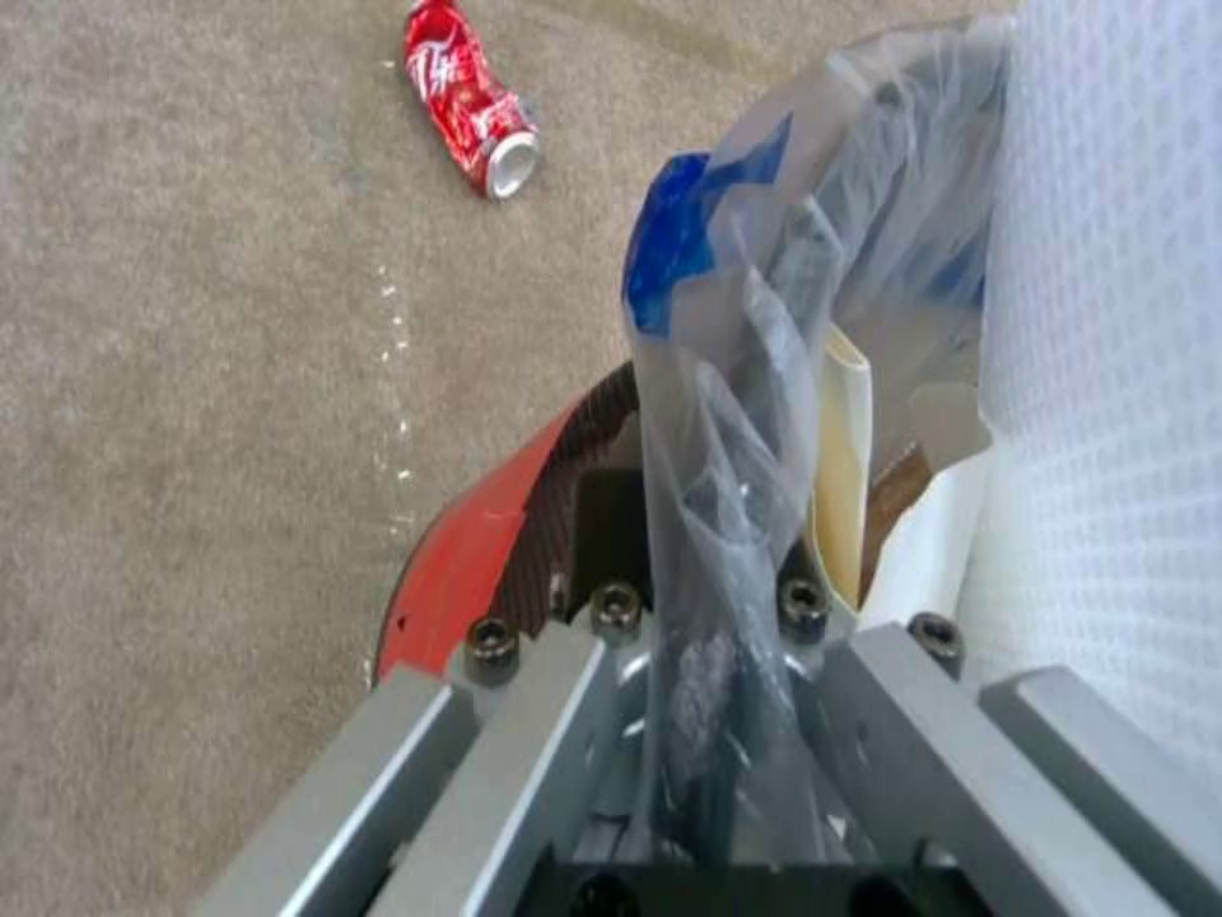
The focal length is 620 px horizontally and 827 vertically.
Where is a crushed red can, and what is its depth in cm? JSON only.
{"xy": [481, 119], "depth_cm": 51.6}
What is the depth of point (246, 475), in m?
0.406
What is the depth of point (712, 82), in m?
0.708
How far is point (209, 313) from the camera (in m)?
0.424
